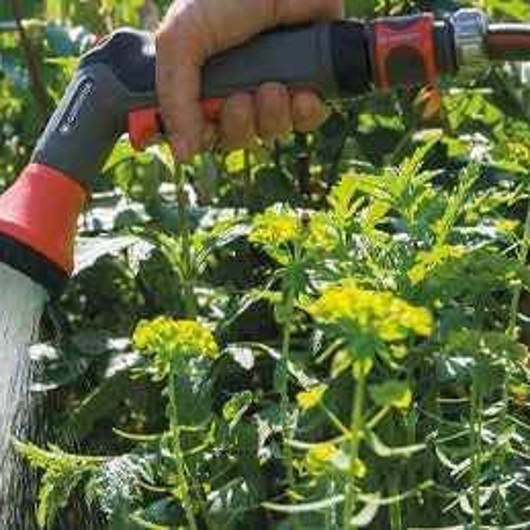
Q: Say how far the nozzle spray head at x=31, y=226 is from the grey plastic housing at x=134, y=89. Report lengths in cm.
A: 12.2
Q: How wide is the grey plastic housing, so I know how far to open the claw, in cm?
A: 3.5
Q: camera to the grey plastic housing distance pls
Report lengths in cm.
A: 93.5
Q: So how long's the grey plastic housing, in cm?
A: 17.3
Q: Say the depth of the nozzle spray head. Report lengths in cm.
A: 84.6
